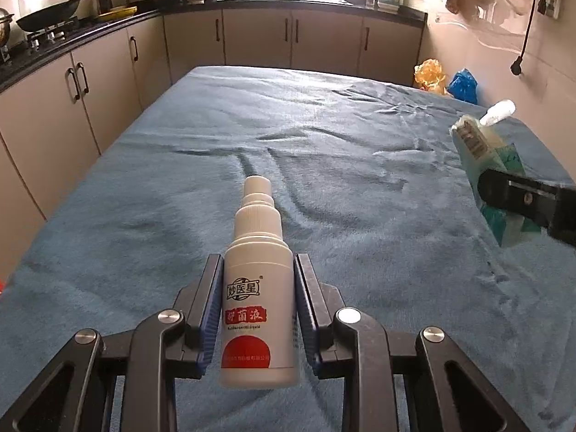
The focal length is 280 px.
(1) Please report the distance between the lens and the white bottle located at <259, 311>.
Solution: 3.7 in, roughly.
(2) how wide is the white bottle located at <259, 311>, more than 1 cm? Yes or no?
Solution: Yes.
